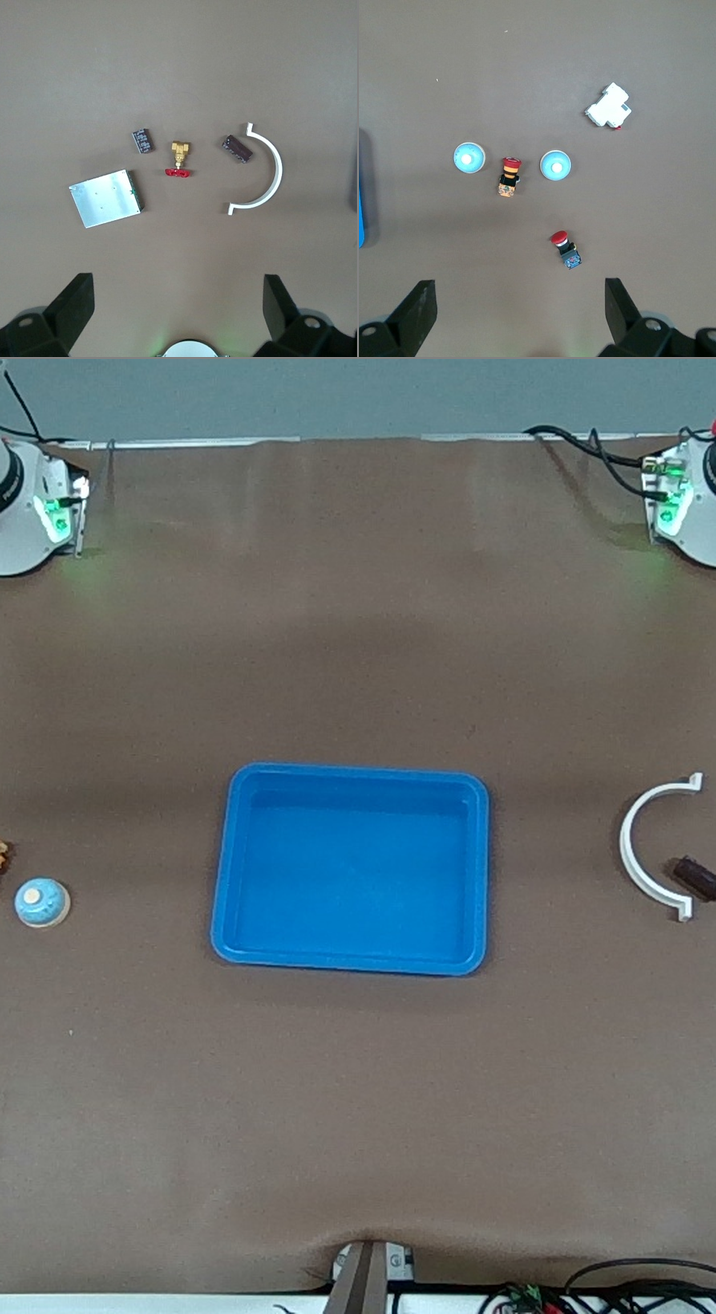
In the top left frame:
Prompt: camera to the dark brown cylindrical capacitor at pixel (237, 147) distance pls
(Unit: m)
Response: 0.585 metres

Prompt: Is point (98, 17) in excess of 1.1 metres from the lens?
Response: no

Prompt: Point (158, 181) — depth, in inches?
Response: 25.2 inches

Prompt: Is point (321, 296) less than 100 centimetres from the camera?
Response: yes

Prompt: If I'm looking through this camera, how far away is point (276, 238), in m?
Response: 0.639 metres

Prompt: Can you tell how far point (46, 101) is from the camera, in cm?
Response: 63.0 centimetres

